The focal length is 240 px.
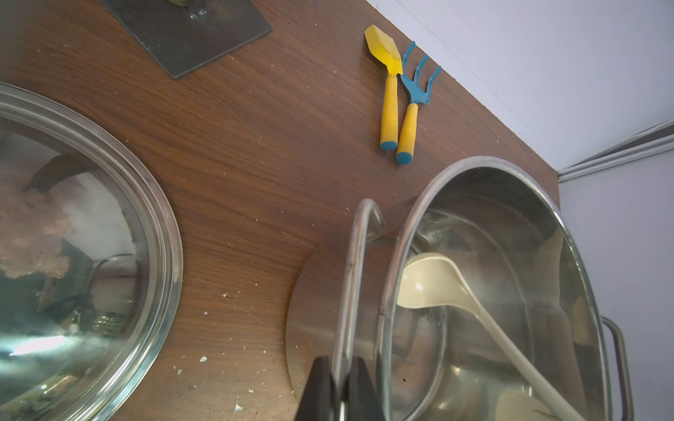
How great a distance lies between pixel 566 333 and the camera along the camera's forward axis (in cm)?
22.4

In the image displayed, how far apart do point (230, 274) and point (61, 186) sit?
0.478 ft

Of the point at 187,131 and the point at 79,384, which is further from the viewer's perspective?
the point at 187,131

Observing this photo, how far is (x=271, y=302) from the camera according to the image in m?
0.253

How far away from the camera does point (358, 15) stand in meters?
0.426

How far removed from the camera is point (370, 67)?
16.45 inches

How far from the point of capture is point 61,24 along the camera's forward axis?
0.699 feet

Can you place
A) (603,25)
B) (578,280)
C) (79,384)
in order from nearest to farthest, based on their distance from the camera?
(79,384) < (578,280) < (603,25)

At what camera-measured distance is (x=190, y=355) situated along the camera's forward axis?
0.210 meters

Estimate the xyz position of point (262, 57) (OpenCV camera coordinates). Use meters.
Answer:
(-0.098, -0.200, 0.309)

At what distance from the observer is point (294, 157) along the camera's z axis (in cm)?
30.3

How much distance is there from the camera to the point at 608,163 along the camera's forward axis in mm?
647

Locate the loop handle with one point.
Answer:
[356, 254]

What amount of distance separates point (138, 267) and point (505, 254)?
0.355m

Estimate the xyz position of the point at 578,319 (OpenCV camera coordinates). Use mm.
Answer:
(224, 86, 217)

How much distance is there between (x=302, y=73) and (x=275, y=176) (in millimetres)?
159

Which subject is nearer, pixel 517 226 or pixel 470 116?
pixel 517 226

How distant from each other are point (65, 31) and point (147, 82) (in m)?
0.067
